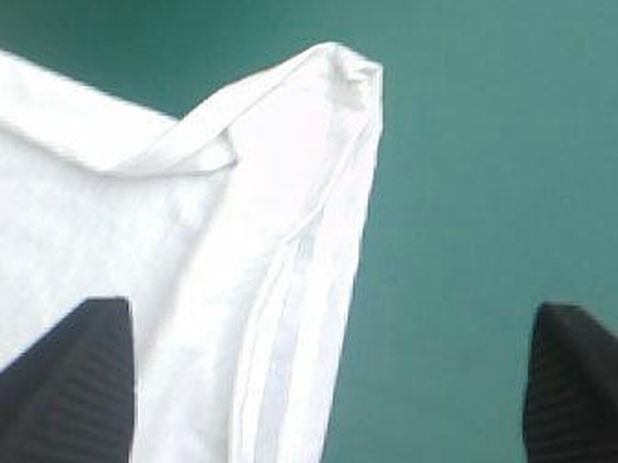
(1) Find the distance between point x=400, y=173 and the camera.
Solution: 41.8 cm
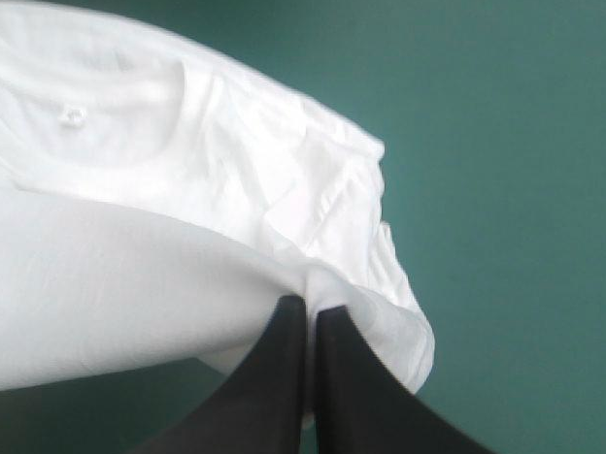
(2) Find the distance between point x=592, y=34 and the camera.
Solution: 32.7 cm
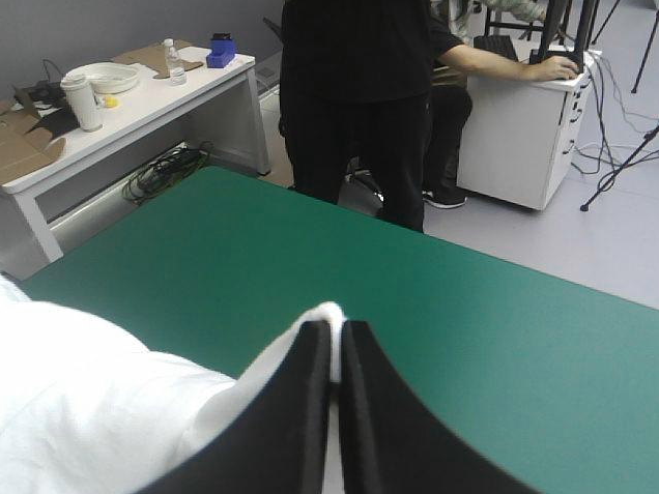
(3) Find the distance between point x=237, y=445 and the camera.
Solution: 7.1 cm
